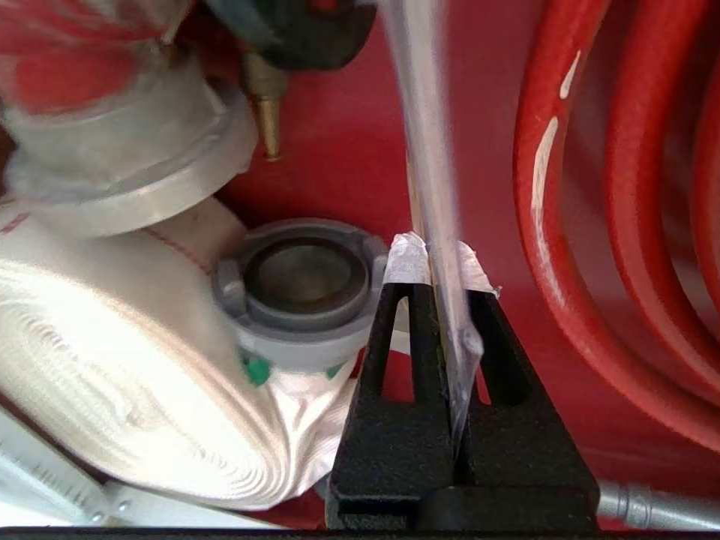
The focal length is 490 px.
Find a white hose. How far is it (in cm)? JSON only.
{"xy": [83, 319], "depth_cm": 23.2}
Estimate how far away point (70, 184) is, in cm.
17.2
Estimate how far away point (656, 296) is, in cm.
20.1
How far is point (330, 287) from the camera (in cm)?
27.2
